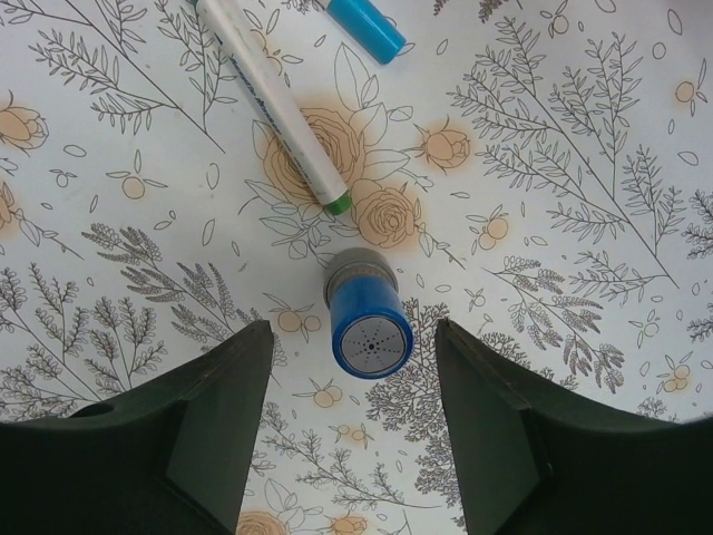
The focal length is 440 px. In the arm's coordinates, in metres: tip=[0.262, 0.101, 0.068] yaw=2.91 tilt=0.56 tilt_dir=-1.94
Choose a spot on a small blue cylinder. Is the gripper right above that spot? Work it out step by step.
Small blue cylinder: pixel (368, 318)
Where the gripper would land: (352, 328)
Offset right in the image ≈ 0.005 m
Offset up in the image ≈ 0.006 m
Image right, in the arm's axes = (cos(yaw), sin(yaw)) = (cos(2.91), sin(2.91)) = (-0.973, 0.230)
Image up, in the arm's axes = (-sin(yaw), cos(yaw)) = (-0.230, -0.973)
Move = offset right × image right + offset up × image up = 0.005 × (-0.973, 0.230) + 0.006 × (-0.230, -0.973) = (-0.006, -0.005) m
New position = tip + move = (0.262, 0.101) + (-0.006, -0.005) = (0.256, 0.096) m
Length of the move = √((-0.006)² + (-0.005)²) = 0.008 m
Lined up (within 0.02 m)? 0.008 < 0.02, so yes
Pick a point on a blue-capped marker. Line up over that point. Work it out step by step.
Blue-capped marker: pixel (365, 25)
Where the gripper would land: (352, 328)
Offset right in the image ≈ 0.008 m
Offset up in the image ≈ 0.102 m
Image right, in the arm's axes = (cos(yaw), sin(yaw)) = (cos(2.91), sin(2.91)) = (-0.973, 0.230)
Image up, in the arm's axes = (-sin(yaw), cos(yaw)) = (-0.230, -0.973)
Move = offset right × image right + offset up × image up = 0.008 × (-0.973, 0.230) + 0.102 × (-0.230, -0.973) = (-0.031, -0.097) m
New position = tip + move = (0.262, 0.101) + (-0.031, -0.097) = (0.231, 0.004) m
Length of the move = √((-0.031)² + (-0.097)²) = 0.102 m
Lined up before moving (within 0.02 m)? 0.102 ≥ 0.02, so no
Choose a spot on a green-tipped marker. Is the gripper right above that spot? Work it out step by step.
Green-tipped marker: pixel (279, 106)
Where the gripper would land: (352, 328)
Offset right in the image ≈ -0.024 m
Offset up in the image ≈ 0.073 m
Image right, in the arm's axes = (cos(yaw), sin(yaw)) = (cos(2.91), sin(2.91)) = (-0.973, 0.230)
Image up, in the arm's axes = (-sin(yaw), cos(yaw)) = (-0.230, -0.973)
Move = offset right × image right + offset up × image up = -0.024 × (-0.973, 0.230) + 0.073 × (-0.230, -0.973) = (0.007, -0.077) m
New position = tip + move = (0.262, 0.101) + (0.007, -0.077) = (0.269, 0.024) m
Length of the move = √(0.007² + (-0.077)²) = 0.077 m
Lined up (within 0.02 m)? 0.077 ≥ 0.02, so no
